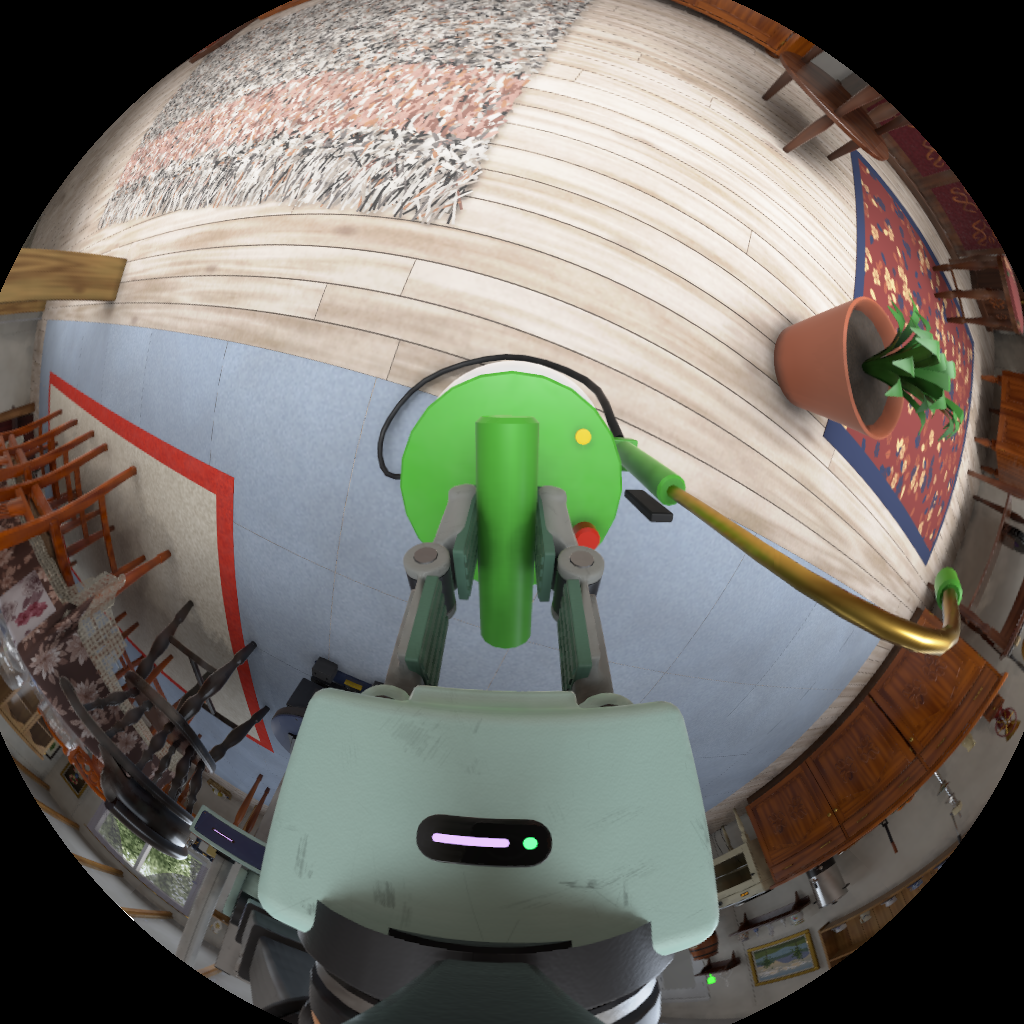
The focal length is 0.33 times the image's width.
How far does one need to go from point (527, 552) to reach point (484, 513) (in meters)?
0.023

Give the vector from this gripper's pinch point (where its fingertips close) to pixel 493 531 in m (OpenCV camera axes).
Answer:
(-0.005, 0.000, -0.012)

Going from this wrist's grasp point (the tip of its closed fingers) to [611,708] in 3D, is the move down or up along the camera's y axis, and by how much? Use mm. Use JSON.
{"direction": "down", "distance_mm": 28}

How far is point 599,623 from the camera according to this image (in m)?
0.091

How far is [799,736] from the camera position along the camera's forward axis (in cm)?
114.8

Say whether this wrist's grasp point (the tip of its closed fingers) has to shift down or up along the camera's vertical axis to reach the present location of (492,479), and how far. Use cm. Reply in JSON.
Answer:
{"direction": "up", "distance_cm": 1.8}

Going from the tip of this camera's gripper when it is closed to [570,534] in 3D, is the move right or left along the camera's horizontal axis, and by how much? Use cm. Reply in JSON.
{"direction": "right", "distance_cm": 2.2}

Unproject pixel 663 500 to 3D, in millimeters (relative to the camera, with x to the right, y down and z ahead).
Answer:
(108, -8, 223)

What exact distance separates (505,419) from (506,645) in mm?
96

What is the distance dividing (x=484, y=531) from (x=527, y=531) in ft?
0.054

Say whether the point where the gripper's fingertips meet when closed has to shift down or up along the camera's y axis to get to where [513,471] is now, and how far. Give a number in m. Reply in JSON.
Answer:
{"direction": "up", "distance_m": 0.021}

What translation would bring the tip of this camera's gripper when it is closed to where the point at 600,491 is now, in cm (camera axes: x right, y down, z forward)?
(6.1, -2.0, 8.0)

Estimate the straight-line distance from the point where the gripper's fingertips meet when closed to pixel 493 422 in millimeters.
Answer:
45

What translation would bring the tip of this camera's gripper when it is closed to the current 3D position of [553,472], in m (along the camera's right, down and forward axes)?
(0.029, -0.032, 0.076)

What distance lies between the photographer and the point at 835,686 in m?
1.006

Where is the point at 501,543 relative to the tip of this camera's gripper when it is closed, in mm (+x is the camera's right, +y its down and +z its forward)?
(-2, 5, -11)

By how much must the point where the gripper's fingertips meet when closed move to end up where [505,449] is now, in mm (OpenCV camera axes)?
(0, -28, -23)

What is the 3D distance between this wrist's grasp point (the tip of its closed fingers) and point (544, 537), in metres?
0.027

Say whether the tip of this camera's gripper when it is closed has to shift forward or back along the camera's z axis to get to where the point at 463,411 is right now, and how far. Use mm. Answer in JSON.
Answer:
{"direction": "forward", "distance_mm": 64}

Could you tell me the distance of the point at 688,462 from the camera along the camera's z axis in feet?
2.222
